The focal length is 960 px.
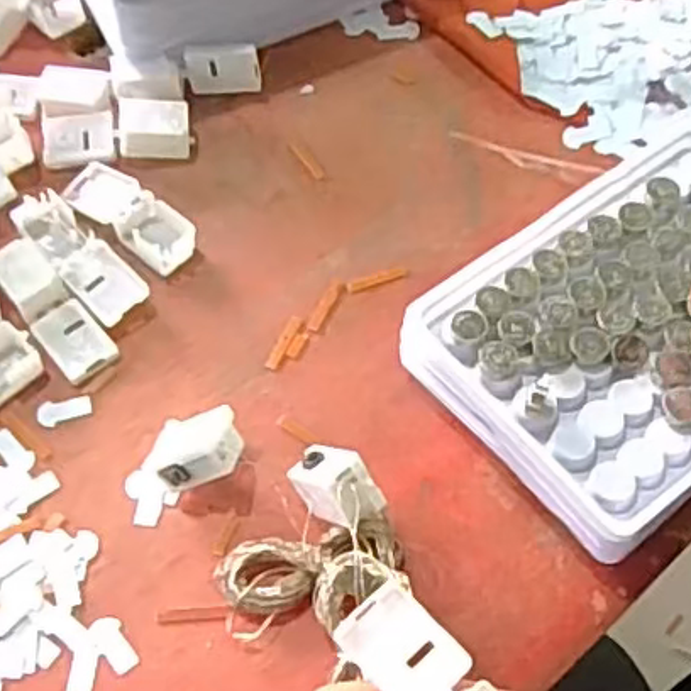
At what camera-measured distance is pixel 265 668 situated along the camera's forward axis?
0.872 feet

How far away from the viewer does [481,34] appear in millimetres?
394

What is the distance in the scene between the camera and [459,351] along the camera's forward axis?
0.959 feet

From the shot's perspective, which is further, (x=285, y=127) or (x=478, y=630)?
(x=285, y=127)

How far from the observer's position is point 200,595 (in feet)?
0.912

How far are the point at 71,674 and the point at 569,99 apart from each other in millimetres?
272

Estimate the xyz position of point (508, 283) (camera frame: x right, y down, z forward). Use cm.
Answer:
(5.0, -1.8, 29.9)

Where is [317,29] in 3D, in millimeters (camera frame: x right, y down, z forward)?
(-12, -127, 405)

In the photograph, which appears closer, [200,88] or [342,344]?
[342,344]

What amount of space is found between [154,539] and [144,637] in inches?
1.20

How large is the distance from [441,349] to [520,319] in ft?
0.084

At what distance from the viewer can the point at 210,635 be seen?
0.271 meters

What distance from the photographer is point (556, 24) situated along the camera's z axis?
0.396m

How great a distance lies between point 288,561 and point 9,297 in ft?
0.442

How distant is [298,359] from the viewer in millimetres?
320

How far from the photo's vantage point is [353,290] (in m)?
0.335

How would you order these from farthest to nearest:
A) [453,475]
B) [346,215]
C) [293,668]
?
1. [346,215]
2. [453,475]
3. [293,668]

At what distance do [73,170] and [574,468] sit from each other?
0.215 meters

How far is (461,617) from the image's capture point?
0.902 feet

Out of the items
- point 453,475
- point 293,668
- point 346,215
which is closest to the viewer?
point 293,668

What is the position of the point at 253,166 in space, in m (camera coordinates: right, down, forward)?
(-0.035, -0.066, 0.367)

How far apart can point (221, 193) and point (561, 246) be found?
0.418 ft

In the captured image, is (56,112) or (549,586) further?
(56,112)
